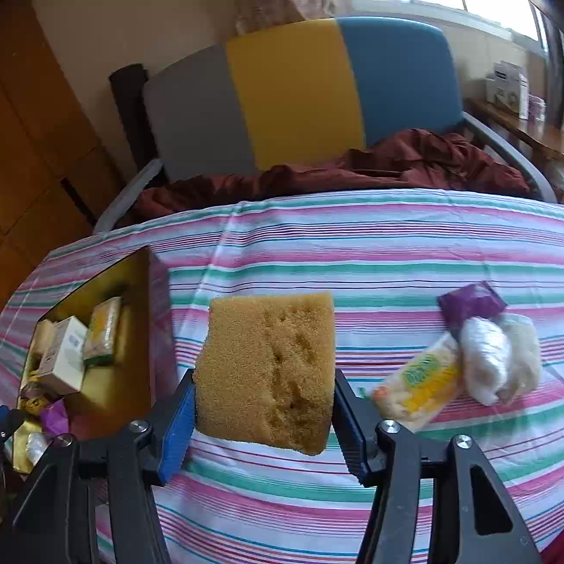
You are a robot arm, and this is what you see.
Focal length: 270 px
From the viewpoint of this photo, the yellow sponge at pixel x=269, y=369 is 10 cm away.
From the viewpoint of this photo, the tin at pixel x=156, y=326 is 25 cm away.
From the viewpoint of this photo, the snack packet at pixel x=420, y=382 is 17 cm away.
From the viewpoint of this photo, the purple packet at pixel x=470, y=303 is 19 cm away.
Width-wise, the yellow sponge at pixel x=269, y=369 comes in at 6 cm.
